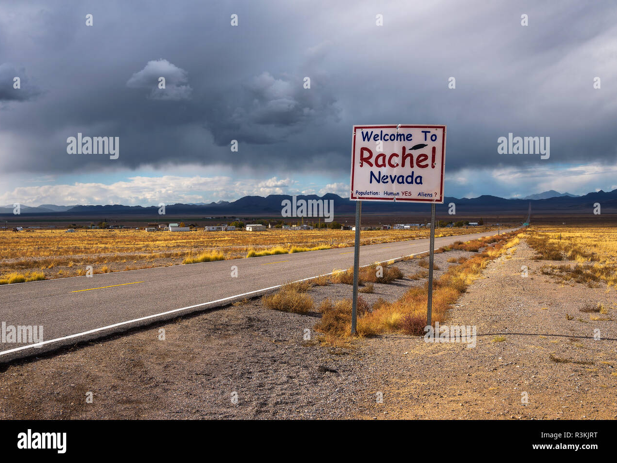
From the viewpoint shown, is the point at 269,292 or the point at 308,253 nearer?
the point at 269,292

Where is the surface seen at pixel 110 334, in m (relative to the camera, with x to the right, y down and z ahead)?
(-3.59, 1.87, 7.31)

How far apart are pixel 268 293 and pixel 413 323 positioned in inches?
198

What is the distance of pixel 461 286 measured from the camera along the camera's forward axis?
13.3 metres

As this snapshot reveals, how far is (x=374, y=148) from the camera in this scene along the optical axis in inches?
291

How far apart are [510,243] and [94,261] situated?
126ft

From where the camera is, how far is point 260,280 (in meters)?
14.6

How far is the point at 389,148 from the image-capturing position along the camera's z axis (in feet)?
24.1

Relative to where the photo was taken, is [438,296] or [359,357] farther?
[438,296]

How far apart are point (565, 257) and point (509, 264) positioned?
753cm

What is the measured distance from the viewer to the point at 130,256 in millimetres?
27690

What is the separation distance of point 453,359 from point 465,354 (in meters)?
0.32

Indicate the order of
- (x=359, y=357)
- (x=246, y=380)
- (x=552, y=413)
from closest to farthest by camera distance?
(x=552, y=413)
(x=246, y=380)
(x=359, y=357)

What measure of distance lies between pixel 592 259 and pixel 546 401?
80.6ft

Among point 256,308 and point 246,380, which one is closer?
point 246,380

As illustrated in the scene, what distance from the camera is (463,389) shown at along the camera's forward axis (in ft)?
16.6

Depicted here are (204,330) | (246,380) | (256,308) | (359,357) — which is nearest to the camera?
(246,380)

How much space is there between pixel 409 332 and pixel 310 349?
2110 millimetres

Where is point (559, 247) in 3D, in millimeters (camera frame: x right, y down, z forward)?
(20344, 1332, 32704)

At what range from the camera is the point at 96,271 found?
17369 mm

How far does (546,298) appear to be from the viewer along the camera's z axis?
11633mm

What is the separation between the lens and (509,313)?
9495 millimetres

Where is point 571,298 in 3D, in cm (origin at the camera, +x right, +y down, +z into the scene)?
(769, 195, 1182)
